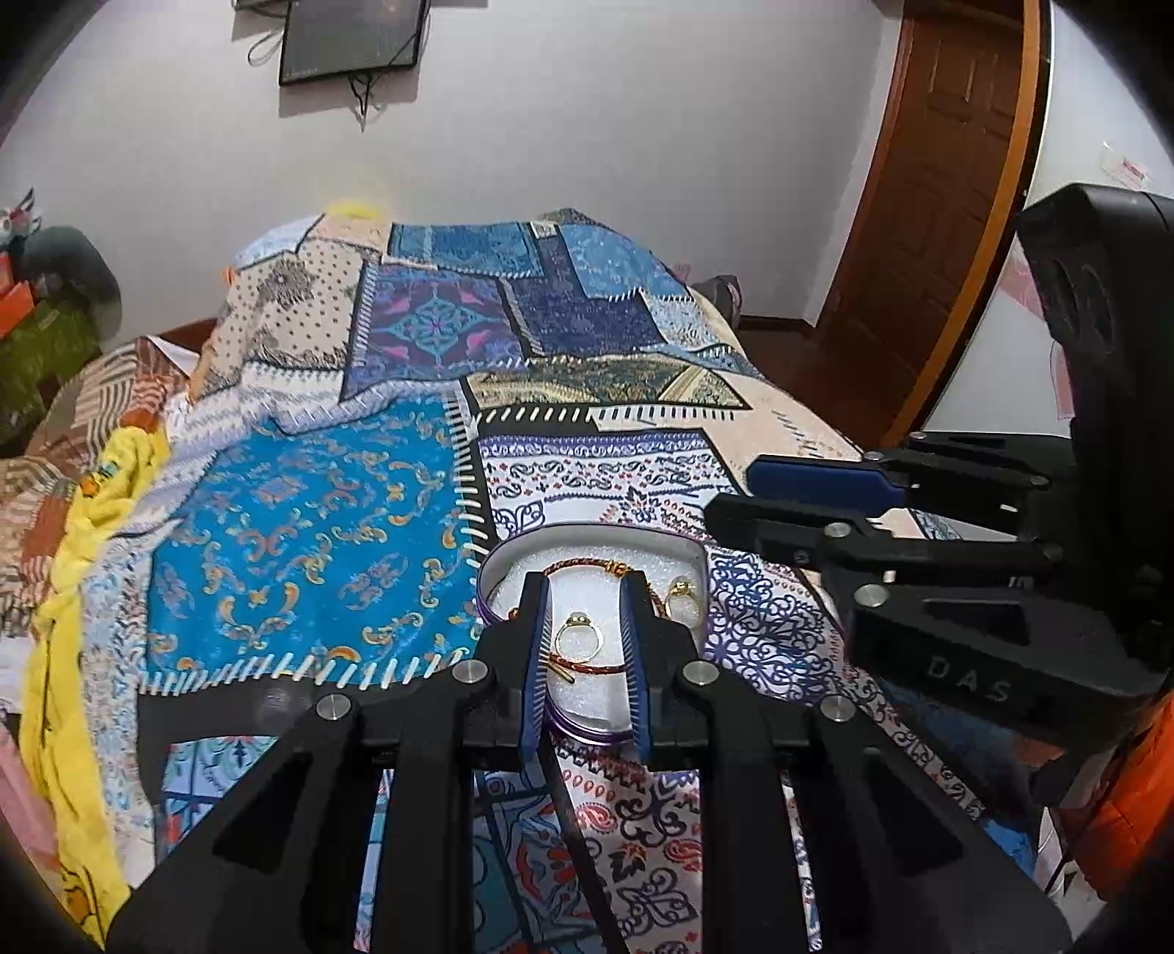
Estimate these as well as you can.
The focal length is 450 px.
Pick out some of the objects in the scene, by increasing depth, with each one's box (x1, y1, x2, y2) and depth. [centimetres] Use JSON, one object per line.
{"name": "gold ring", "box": [665, 576, 702, 622], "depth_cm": 19.1}
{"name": "patchwork bedspread", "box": [82, 216, 980, 954], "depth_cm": 35.9}

